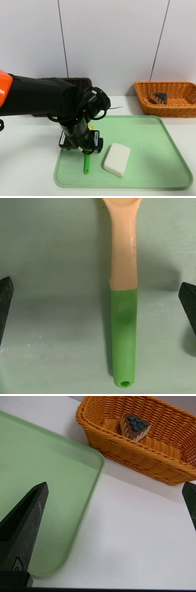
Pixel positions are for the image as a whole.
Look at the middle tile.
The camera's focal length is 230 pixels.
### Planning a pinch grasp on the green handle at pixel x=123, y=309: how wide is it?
1.3 cm.

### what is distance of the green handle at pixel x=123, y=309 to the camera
11.2 cm.

